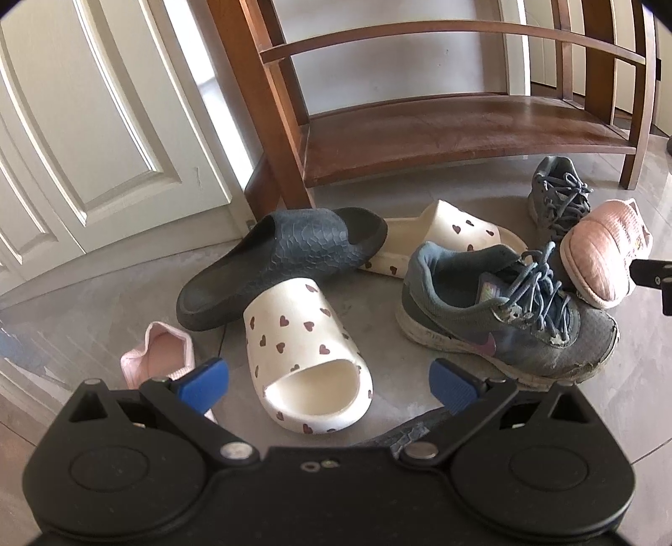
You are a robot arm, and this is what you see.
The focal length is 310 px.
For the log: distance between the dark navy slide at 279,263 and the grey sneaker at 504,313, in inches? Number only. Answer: 8.4
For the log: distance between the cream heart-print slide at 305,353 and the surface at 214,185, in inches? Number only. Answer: 11.5
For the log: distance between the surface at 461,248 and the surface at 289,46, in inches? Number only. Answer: 11.5
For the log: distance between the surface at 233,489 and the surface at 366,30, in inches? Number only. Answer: 14.9
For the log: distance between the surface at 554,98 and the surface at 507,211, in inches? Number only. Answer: 17.1
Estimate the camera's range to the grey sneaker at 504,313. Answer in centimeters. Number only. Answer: 21.6
